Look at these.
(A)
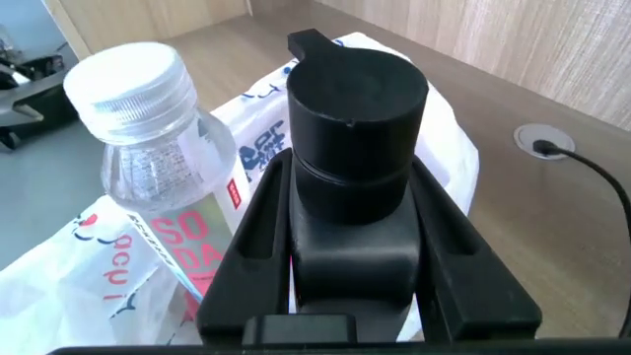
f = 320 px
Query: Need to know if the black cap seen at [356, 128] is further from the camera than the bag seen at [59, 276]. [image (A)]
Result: no
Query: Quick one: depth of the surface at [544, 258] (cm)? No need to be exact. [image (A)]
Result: 26
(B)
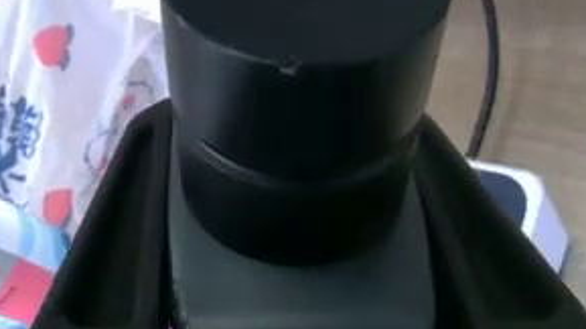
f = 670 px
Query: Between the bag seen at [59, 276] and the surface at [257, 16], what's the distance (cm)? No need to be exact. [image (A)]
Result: 62
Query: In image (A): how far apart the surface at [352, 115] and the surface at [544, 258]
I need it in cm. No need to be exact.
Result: 27
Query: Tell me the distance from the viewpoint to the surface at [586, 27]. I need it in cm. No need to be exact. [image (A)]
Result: 33
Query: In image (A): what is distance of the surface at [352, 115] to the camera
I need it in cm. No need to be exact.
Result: 6
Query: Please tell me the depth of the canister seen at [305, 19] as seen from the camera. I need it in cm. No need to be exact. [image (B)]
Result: 7
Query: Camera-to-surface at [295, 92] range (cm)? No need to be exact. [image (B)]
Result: 7
